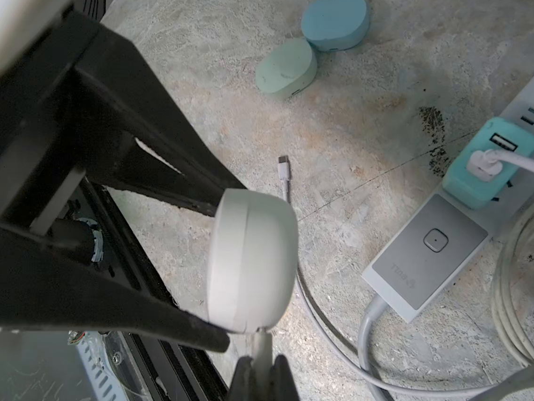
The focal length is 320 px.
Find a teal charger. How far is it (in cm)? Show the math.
Pixel: (335, 18)
Edges: (301, 27), (369, 17)
Size in the image = √((369 − 301)² + (27 − 17)²) = 69 px
Real size ≈ 5.9 cm
Distance = focal length × real size ÷ size in the image = 320 × 5.9 ÷ 69 = 27.4 cm
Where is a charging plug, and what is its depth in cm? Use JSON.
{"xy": [476, 177], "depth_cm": 16.9}
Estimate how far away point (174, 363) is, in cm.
32.8
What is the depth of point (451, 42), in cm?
25.7
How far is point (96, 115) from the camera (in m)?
0.102
